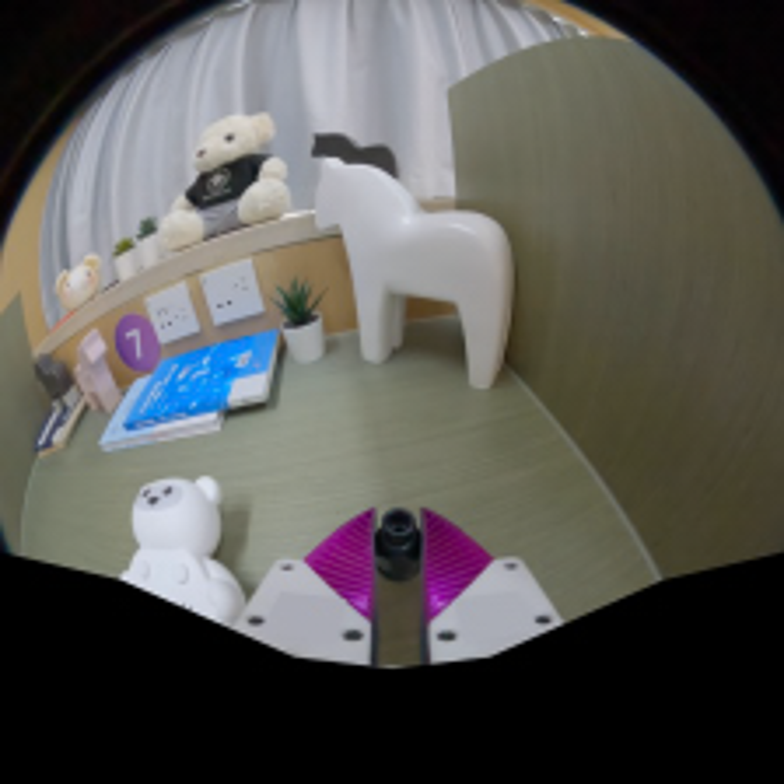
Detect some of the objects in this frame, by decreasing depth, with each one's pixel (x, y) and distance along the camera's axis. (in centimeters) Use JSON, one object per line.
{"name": "potted plant", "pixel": [302, 327], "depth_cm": 39.6}
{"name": "white wall socket", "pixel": [232, 292], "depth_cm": 38.5}
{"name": "white wall socket", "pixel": [173, 316], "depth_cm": 37.9}
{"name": "blue book", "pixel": [232, 372], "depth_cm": 35.5}
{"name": "small plush toy", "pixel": [239, 183], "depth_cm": 35.0}
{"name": "white horse figurine", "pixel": [397, 250], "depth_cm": 28.2}
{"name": "white bear figurine", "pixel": [176, 526], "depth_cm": 15.3}

